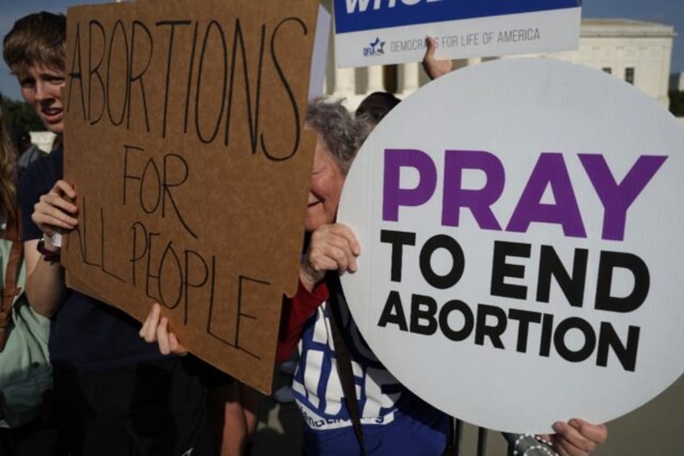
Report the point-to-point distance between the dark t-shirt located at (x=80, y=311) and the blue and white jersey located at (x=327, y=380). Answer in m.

Looks like 0.52 m.

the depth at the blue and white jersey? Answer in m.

The depth is 1.22 m.

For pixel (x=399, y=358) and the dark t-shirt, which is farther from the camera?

The dark t-shirt, I'd say.

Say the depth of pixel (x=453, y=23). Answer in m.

The camera is 1.19 m from pixel (x=453, y=23).

